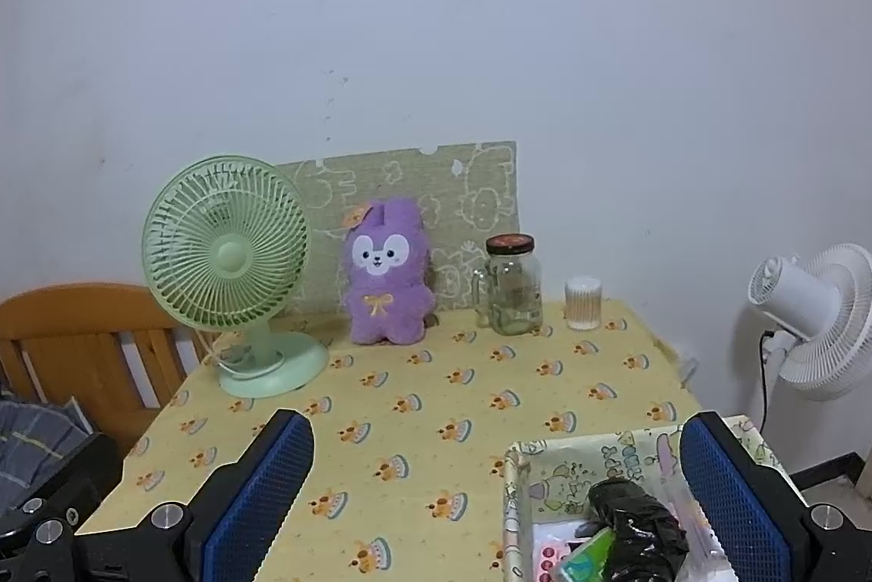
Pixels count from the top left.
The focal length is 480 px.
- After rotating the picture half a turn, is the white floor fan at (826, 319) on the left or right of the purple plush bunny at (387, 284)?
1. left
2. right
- 1.
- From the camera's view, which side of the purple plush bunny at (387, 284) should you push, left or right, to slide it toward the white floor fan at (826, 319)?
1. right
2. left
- 2.
